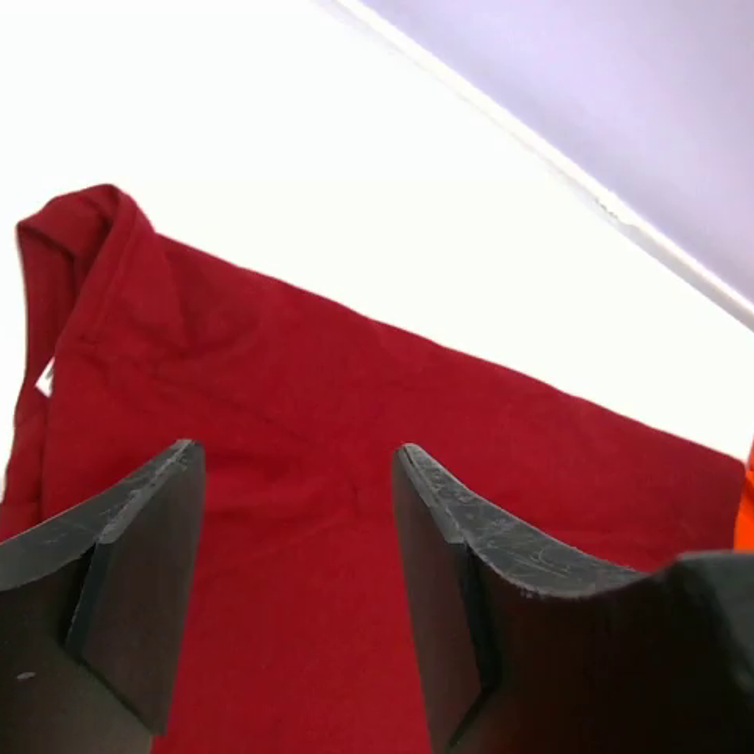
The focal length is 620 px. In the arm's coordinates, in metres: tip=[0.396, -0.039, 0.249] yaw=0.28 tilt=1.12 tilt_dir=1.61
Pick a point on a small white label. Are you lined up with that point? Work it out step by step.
Small white label: pixel (44, 384)
Where the gripper would land if lowered straight down: (139, 477)
Offset right in the image ≈ -0.055 m
Offset up in the image ≈ 0.048 m
Image right, in the arm's axes = (cos(yaw), sin(yaw)) = (cos(0.28), sin(0.28)) = (0.961, 0.276)
Image up, in the arm's axes = (-sin(yaw), cos(yaw)) = (-0.276, 0.961)
Move = offset right · image right + offset up · image up = -0.055 · (0.961, 0.276) + 0.048 · (-0.276, 0.961) = (-0.066, 0.031) m
Target = tip + move = (0.396, -0.039) + (-0.066, 0.031) = (0.330, -0.008) m
Distance to move = √((-0.066)² + 0.031²) = 0.073 m
Lined up (within 0.02 m)? 0.073 ≥ 0.02, so no
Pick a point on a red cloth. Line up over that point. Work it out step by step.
Red cloth: pixel (299, 393)
Where the gripper would land if lowered straight down: (139, 477)
Offset right in the image ≈ 0.100 m
Offset up in the image ≈ 0.055 m
Image right, in the arm's axes = (cos(yaw), sin(yaw)) = (cos(0.28), sin(0.28)) = (0.961, 0.276)
Image up, in the arm's axes = (-sin(yaw), cos(yaw)) = (-0.276, 0.961)
Move = offset right · image right + offset up · image up = 0.100 · (0.961, 0.276) + 0.055 · (-0.276, 0.961) = (0.081, 0.080) m
Target = tip + move = (0.396, -0.039) + (0.081, 0.080) = (0.477, 0.041) m
Distance to move = √(0.081² + 0.080²) = 0.114 m
Lined up already (within 0.02 m)? 0.114 ≥ 0.02, so no
